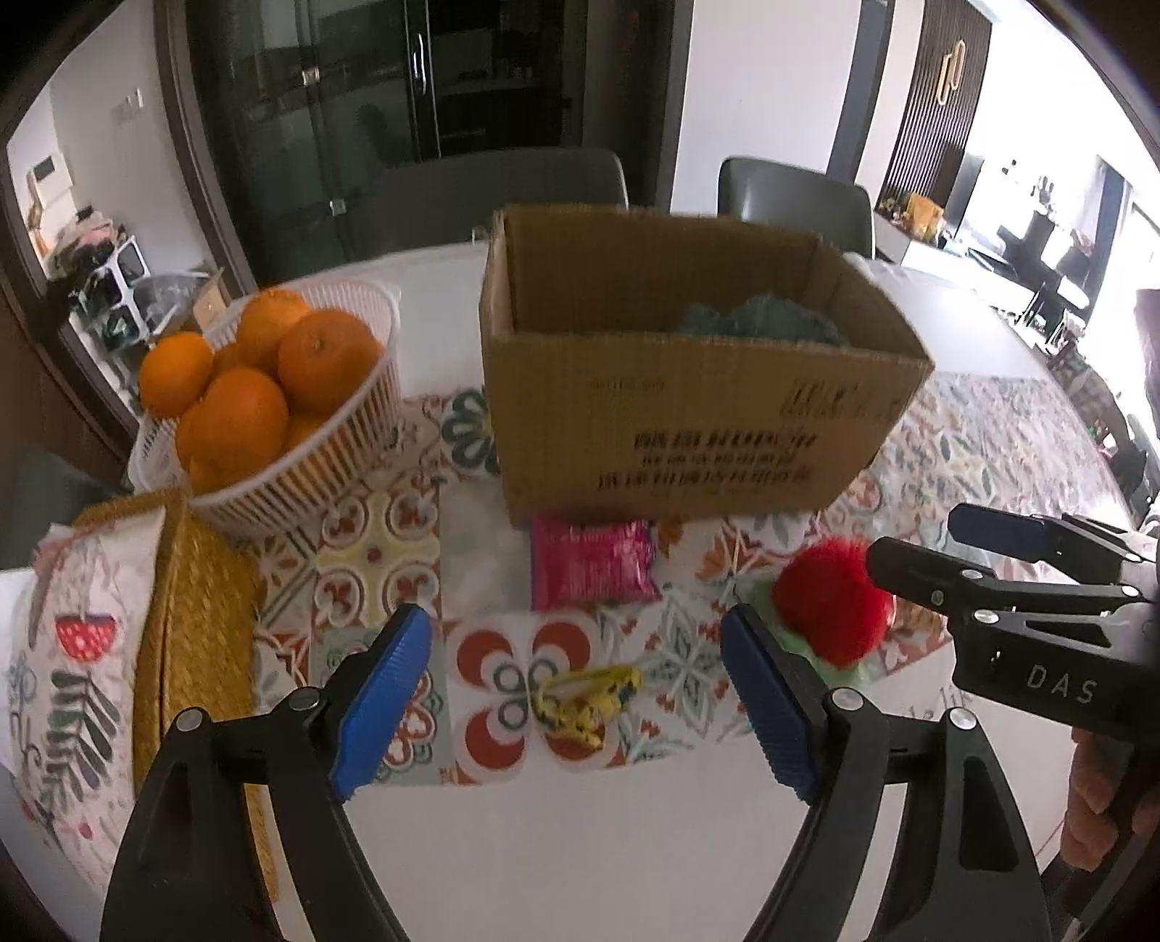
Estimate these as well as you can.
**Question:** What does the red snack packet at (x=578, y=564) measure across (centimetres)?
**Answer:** About 4.3 cm.

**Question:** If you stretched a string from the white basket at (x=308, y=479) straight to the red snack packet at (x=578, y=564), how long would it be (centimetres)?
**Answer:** My estimate is 18.3 cm.

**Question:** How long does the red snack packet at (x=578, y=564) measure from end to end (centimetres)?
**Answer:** That's around 7.1 cm.

